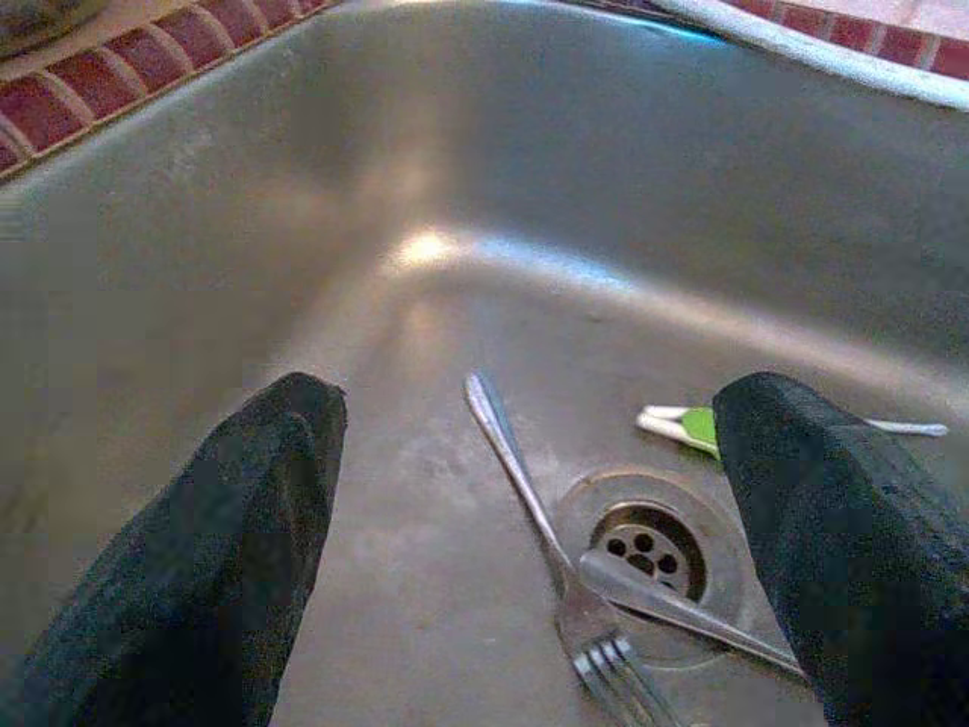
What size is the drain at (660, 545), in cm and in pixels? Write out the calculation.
Real span ≈ 4.8 cm
Edge pixels: (604, 515), (706, 570)
Apparent span = sqrt((706 - 604)^2 + (570 - 515)^2) = 116 px
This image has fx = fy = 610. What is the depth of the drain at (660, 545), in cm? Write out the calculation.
Distance from the camera = focal length * real span / apparent span = 610 * 4.8 / 116 = 25.2 cm
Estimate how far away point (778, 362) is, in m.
0.312
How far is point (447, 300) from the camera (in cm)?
33.1
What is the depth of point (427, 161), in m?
0.298
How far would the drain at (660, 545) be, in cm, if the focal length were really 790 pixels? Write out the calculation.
Distance from the camera = focal length * real span / apparent span = 790 * 4.8 / 116 = 32.7 cm
